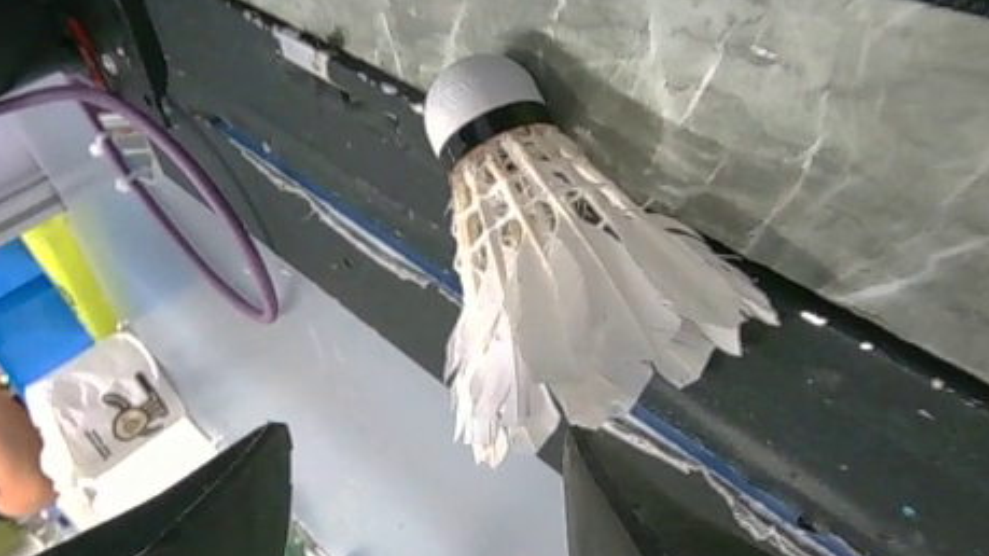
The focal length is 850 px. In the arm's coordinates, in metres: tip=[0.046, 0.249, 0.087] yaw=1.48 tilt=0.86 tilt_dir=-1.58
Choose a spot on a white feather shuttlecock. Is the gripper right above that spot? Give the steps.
White feather shuttlecock: at (595, 296)
Spot straight below the gripper: (496, 388)
Error right in the picture ≈ 0.004 m
Error up in the picture ≈ 0.014 m
Picture right, in the arm's axes = (cos(yaw), sin(yaw)) = (cos(1.48), sin(1.48)) = (0.091, 0.996)
Picture up, in the arm's axes = (-sin(yaw), cos(yaw)) = (-0.996, 0.091)
Move = error right × picture right + error up × picture up = 0.004 × (0.091, 0.996) + 0.014 × (-0.996, 0.091) = (-0.014, 0.005) m
Goal = tip + move = (0.046, 0.249) + (-0.014, 0.005) = (0.032, 0.254) m
Length of the move = √((-0.014)² + 0.005²) = 0.015 m
Lined up (within 0.02 m)? 0.015 < 0.02, so yes
